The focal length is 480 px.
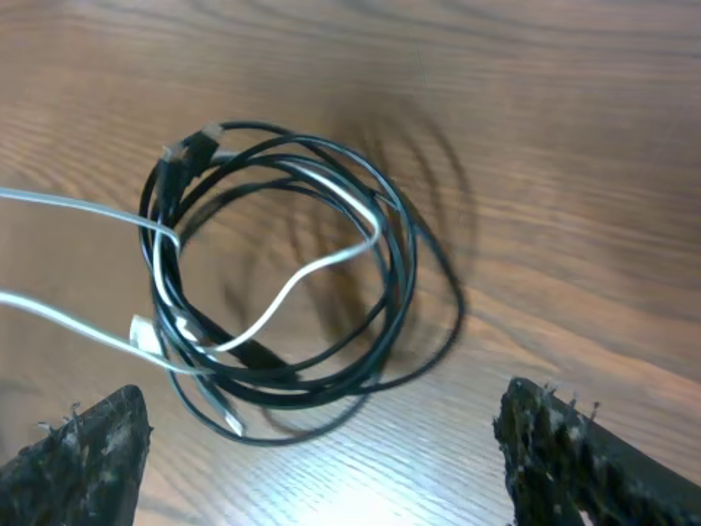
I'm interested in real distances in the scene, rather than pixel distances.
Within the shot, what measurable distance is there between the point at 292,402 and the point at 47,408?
0.272m

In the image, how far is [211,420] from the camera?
0.340m

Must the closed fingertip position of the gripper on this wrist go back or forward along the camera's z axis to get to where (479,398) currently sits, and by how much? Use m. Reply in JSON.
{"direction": "forward", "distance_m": 0.184}

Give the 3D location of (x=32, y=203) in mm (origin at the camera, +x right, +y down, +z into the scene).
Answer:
(-350, -65, 493)

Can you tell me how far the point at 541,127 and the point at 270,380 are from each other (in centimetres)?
23.3

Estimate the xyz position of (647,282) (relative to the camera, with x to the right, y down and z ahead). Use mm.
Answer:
(158, 11, 264)

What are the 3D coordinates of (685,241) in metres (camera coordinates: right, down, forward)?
(0.176, -0.011, 0.263)

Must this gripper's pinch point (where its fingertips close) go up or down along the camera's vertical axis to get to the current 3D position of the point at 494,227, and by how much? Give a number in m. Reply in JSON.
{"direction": "up", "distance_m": 0.057}

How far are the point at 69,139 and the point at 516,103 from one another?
45.6 centimetres

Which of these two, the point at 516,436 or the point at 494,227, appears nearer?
the point at 516,436

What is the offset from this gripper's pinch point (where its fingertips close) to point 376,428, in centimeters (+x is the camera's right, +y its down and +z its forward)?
(2.3, 6.8, 20.1)

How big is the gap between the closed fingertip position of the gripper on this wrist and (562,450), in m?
0.045

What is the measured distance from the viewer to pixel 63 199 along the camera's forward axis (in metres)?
0.469

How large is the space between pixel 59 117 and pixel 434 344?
19.50 inches

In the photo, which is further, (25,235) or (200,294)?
(25,235)

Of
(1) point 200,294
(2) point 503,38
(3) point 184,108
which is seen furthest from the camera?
(3) point 184,108

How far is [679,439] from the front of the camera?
0.241 metres

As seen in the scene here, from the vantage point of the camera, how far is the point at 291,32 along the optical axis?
0.411 m

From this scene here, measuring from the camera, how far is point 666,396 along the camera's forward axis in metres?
0.248

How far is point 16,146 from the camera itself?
0.536 meters

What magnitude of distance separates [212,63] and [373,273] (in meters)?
0.271

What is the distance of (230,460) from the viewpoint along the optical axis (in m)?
0.327

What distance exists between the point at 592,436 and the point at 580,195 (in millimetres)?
246

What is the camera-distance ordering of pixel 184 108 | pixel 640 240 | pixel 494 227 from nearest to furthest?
pixel 640 240 < pixel 494 227 < pixel 184 108

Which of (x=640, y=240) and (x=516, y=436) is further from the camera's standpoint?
(x=640, y=240)

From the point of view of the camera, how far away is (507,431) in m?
0.099

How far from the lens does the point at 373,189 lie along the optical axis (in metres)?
0.333
